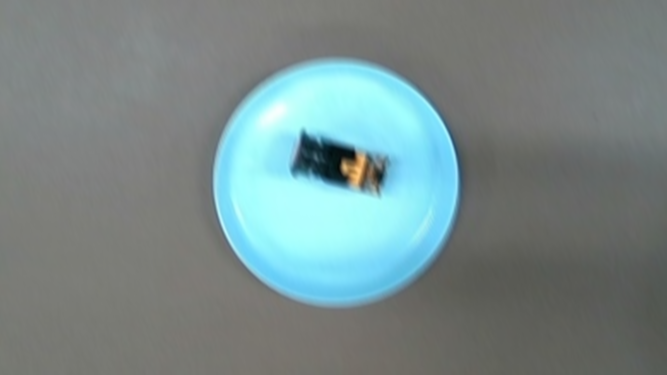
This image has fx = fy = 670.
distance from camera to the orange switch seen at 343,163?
Roughly 483 mm from the viewpoint.
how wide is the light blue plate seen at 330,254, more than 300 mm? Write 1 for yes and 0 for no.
0
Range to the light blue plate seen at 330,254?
Its depth is about 526 mm.
